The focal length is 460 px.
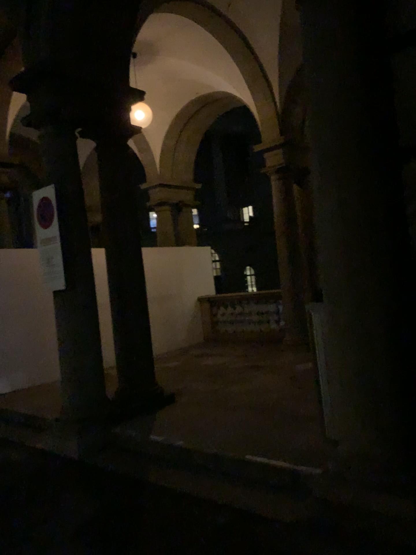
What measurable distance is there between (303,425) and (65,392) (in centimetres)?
227

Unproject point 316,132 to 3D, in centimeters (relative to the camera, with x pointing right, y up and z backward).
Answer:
(63, 80, -268)

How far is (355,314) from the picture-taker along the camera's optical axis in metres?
2.56

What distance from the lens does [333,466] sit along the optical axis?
2635mm

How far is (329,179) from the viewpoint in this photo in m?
2.60

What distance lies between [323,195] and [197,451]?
231 cm

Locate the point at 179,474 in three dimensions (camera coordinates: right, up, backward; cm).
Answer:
(-21, -156, -355)

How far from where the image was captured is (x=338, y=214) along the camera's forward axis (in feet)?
8.44

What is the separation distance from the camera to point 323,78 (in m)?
2.61

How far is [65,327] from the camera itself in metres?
4.51

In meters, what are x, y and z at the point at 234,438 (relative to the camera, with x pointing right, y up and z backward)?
(0.22, -1.35, -3.77)

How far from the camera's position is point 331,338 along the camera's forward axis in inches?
105

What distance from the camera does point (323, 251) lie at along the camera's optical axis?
263 cm

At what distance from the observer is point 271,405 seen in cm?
448
